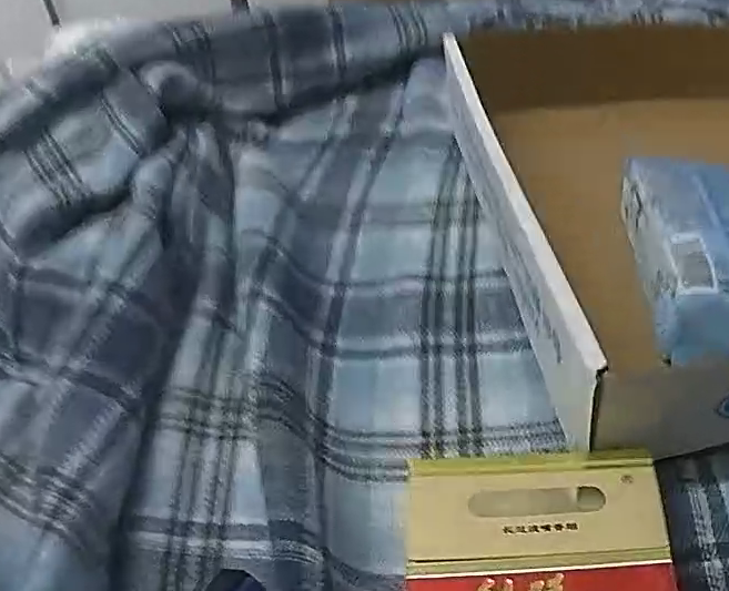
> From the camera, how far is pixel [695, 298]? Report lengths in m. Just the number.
0.164
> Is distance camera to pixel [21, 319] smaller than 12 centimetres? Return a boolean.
false
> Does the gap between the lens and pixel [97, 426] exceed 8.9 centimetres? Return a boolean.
true
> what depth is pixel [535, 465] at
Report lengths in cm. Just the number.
14.4
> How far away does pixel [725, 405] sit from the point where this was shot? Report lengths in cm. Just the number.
14.0
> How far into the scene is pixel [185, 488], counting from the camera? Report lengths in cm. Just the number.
17.9
